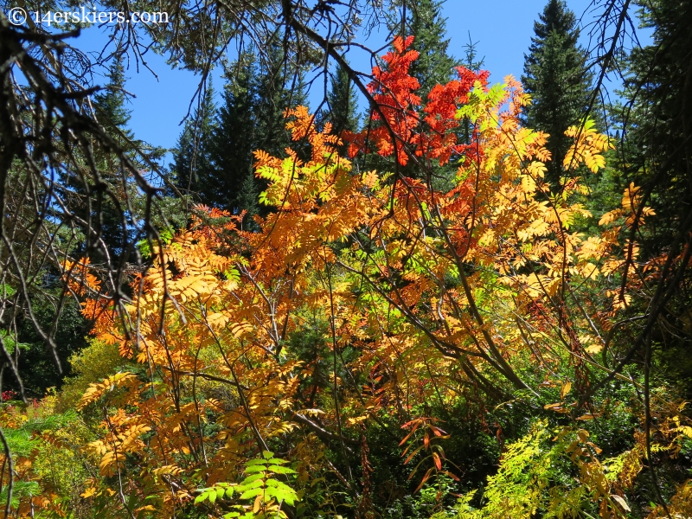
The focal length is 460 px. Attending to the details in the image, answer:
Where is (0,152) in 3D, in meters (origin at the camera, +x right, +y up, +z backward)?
(-0.48, 0.15, -0.65)

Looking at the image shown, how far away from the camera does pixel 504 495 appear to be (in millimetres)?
2109

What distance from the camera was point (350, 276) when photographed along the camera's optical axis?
3.87 m

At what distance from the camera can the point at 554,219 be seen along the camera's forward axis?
132 inches

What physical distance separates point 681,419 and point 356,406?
2149 mm

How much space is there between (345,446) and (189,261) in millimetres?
1752

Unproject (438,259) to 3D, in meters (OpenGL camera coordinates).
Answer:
(0.66, 0.00, -3.30)

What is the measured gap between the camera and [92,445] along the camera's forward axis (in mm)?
2510

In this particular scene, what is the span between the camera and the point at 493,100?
117 inches

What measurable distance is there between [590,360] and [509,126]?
5.29ft

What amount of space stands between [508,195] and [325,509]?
2.52 metres

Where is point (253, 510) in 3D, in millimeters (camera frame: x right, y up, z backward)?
(-342, -925, -1705)

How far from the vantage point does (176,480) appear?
2939mm

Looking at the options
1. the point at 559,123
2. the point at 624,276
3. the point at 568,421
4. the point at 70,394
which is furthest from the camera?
the point at 70,394

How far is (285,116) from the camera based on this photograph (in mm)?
1452

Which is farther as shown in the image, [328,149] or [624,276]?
[328,149]

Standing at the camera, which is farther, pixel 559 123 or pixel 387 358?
pixel 387 358

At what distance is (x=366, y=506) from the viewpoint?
2.70 meters

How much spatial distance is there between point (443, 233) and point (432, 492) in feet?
4.99

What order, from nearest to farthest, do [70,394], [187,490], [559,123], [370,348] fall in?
[559,123] → [187,490] → [370,348] → [70,394]

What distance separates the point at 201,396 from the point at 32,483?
2.79 m

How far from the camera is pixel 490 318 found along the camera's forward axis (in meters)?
4.71

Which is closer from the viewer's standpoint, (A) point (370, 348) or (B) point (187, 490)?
(B) point (187, 490)
